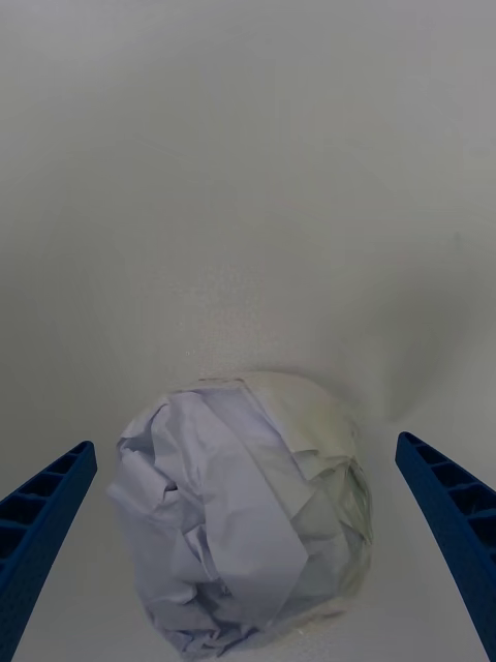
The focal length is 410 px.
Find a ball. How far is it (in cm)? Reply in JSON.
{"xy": [243, 445], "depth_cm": 8.9}
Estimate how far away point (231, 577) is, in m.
0.078
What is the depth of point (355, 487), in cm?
10.0
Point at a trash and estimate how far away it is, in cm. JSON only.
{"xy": [249, 512], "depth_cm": 8.0}
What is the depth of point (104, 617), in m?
0.159
